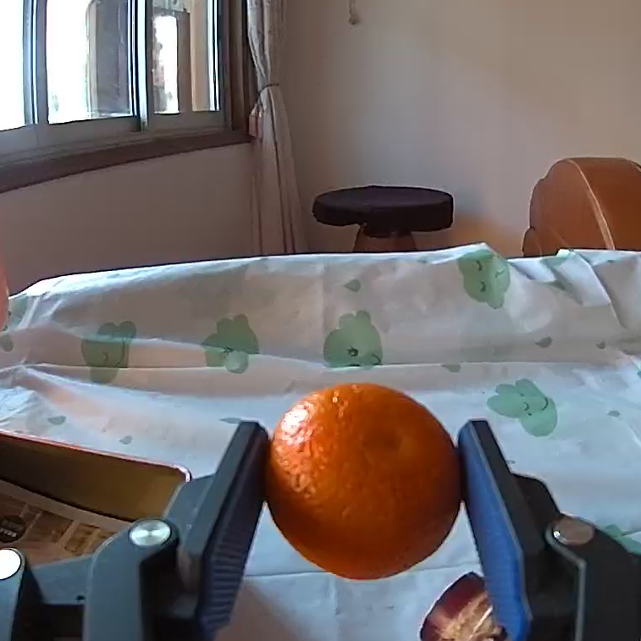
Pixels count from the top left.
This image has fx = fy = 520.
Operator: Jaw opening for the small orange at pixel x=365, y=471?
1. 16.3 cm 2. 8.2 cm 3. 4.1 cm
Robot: 3.
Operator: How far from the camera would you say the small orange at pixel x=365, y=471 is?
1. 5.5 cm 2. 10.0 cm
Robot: 2.
